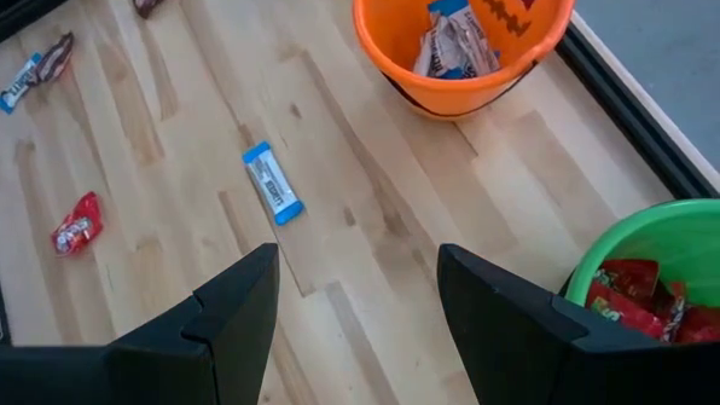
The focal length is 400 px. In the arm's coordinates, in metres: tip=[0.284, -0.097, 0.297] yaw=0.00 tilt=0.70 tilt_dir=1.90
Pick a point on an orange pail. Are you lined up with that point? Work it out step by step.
Orange pail: at (469, 47)
Going straight down, the gripper lands at: (422, 303)
Error right in the picture: about 0.064 m
Error up in the picture: about 0.243 m
Picture right, in the arm's axes = (cos(yaw), sin(yaw)) = (cos(0.00), sin(0.00)) = (1.000, 0.000)
Picture up, in the arm's axes = (-sin(yaw), cos(yaw)) = (0.000, 1.000)
Move = error right * picture right + error up * picture up = 0.064 * (1.000, 0.000) + 0.243 * (0.000, 1.000) = (0.064, 0.243) m
Target = tip + move = (0.284, -0.097) + (0.064, 0.243) = (0.348, 0.146) m
Length of the move = sqrt(0.064^2 + 0.243^2) = 0.251 m
Lined up (within 0.02 m)? 0.251 >= 0.02, so no
